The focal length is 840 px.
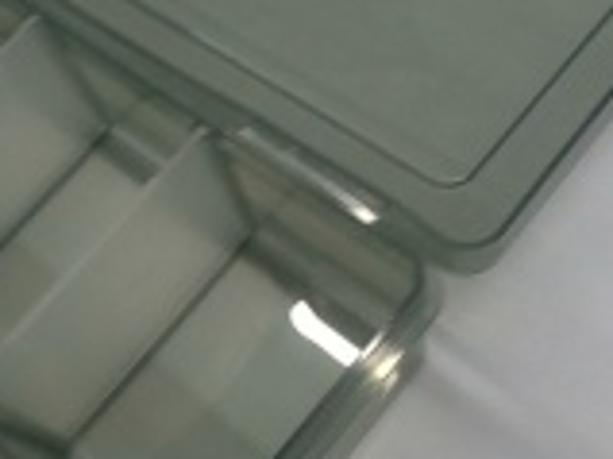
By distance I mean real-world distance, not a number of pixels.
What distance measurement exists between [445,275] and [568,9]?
0.231 feet

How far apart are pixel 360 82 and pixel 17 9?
0.077 metres

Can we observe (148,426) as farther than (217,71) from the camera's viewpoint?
No

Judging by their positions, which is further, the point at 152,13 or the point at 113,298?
the point at 152,13

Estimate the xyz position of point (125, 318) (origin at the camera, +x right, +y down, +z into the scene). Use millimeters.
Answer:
(-35, 17, 161)

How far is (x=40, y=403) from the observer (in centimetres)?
15.3

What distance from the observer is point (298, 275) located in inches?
7.06

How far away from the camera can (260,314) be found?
177 mm

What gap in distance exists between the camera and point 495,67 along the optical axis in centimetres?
19.1

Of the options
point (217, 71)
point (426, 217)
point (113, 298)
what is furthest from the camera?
point (217, 71)

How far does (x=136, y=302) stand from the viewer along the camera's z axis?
16.1 cm

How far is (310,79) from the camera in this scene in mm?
198

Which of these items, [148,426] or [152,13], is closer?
[148,426]

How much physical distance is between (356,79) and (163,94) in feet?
0.185

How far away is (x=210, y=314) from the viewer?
17.8 centimetres

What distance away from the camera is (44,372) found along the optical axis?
14.9cm

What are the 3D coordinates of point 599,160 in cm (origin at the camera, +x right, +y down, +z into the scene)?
(6.1, -1.4, 18.0)

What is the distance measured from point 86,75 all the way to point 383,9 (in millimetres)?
72

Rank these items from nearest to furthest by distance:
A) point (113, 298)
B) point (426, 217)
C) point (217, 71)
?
point (113, 298)
point (426, 217)
point (217, 71)

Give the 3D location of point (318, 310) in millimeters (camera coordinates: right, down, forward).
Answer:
(2, 17, 175)

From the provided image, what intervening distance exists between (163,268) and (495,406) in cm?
6.9

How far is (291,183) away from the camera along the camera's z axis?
144mm

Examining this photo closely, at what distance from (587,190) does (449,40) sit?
48 mm
